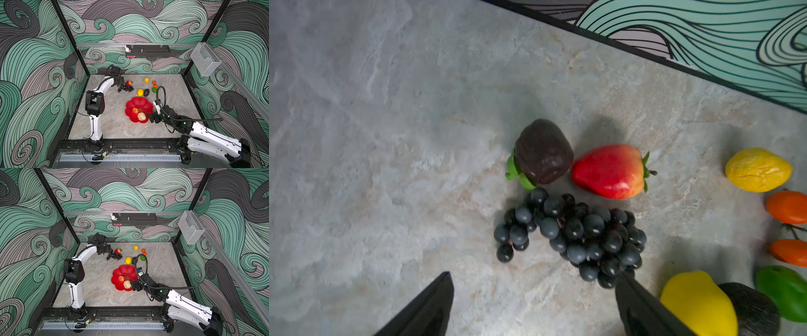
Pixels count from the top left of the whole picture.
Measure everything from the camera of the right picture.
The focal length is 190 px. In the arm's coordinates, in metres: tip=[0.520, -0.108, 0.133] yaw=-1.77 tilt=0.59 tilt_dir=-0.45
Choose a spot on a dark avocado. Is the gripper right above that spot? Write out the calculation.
Dark avocado: pixel (542, 151)
Going straight down, the gripper lands at: (516, 239)
Error right in the picture ≈ 0.020 m
Error up in the picture ≈ 0.076 m
Picture right, in the arm's axes = (cos(yaw), sin(yaw)) = (cos(-1.77), sin(-1.77)) = (-0.198, -0.980)
Picture up, in the arm's axes = (-sin(yaw), cos(yaw)) = (0.980, -0.198)
Move = error right * picture right + error up * picture up = 0.020 * (-0.198, -0.980) + 0.076 * (0.980, -0.198) = (0.071, -0.035) m
New position = tip + move = (0.520, -0.108) + (0.071, -0.035) = (0.591, -0.143) m
Length of the move = sqrt(0.071^2 + (-0.035)^2) = 0.079 m
Lined up (within 0.02 m)? 0.079 >= 0.02, so no
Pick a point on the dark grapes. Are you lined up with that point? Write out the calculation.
Dark grapes: pixel (575, 230)
Going straight down, the gripper lands at: (516, 239)
Error right in the picture ≈ 0.050 m
Error up in the picture ≈ 0.010 m
Picture right, in the arm's axes = (cos(yaw), sin(yaw)) = (cos(-1.77), sin(-1.77)) = (-0.198, -0.980)
Picture up, in the arm's axes = (-sin(yaw), cos(yaw)) = (0.980, -0.198)
Move = error right * picture right + error up * picture up = 0.050 * (-0.198, -0.980) + 0.010 * (0.980, -0.198) = (0.000, -0.051) m
New position = tip + move = (0.520, -0.108) + (0.000, -0.051) = (0.520, -0.159) m
Length of the move = sqrt(0.000^2 + (-0.051)^2) = 0.051 m
Lined up (within 0.02 m)? 0.051 >= 0.02, so no
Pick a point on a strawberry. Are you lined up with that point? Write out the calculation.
Strawberry: pixel (609, 171)
Going straight down, the gripper lands at: (516, 239)
Error right in the picture ≈ 0.094 m
Error up in the picture ≈ 0.062 m
Picture right, in the arm's axes = (cos(yaw), sin(yaw)) = (cos(-1.77), sin(-1.77)) = (-0.198, -0.980)
Picture up, in the arm's axes = (-sin(yaw), cos(yaw)) = (0.980, -0.198)
Move = error right * picture right + error up * picture up = 0.094 * (-0.198, -0.980) + 0.062 * (0.980, -0.198) = (0.042, -0.104) m
New position = tip + move = (0.520, -0.108) + (0.042, -0.104) = (0.562, -0.212) m
Length of the move = sqrt(0.042^2 + (-0.104)^2) = 0.112 m
Lined up (within 0.02 m)? 0.112 >= 0.02, so no
